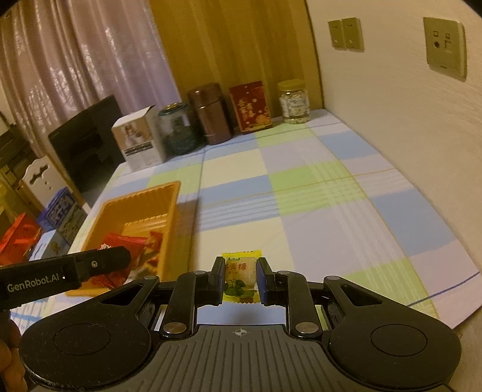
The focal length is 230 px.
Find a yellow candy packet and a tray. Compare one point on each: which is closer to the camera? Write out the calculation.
Yellow candy packet: pixel (241, 275), depth ≈ 13.2 cm
Tray: pixel (141, 199), depth ≈ 48.8 cm
Depths: 13.2 < 48.8
Closer to the camera: yellow candy packet
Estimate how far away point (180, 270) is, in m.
0.37
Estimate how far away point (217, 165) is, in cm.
61.8
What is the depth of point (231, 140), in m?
0.72
